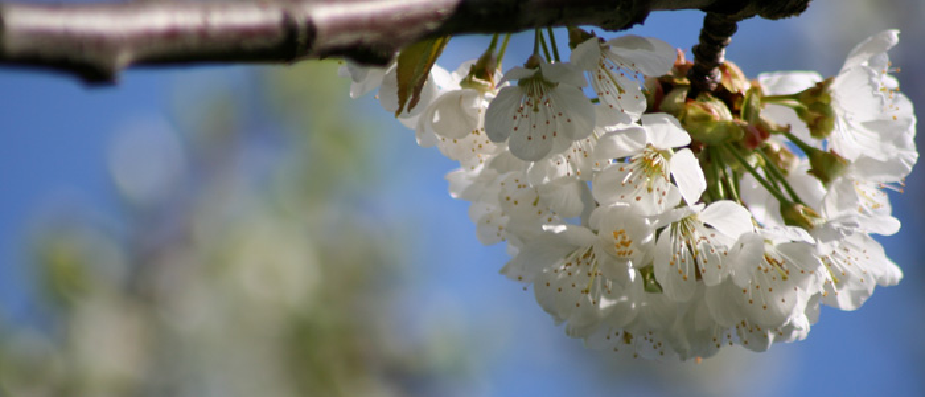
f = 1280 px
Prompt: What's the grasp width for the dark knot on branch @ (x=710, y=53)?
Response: approximately 8 mm

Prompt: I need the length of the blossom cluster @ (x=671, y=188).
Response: approximately 142 mm

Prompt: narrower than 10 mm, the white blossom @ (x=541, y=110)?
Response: no

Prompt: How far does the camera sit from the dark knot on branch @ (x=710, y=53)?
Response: approximately 316 mm

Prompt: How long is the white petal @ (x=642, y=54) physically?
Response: approximately 17 mm

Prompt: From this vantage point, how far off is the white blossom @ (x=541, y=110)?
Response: approximately 310 mm

